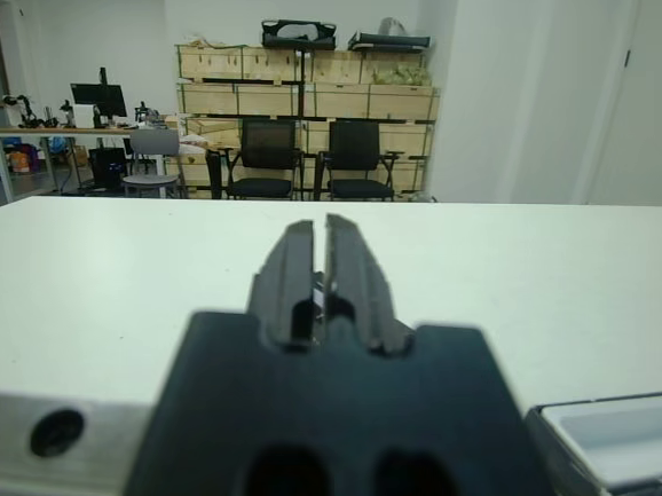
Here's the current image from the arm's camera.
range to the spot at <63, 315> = 0.30 m.
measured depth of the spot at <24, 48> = 3.71 m.
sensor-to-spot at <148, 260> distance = 0.41 m.
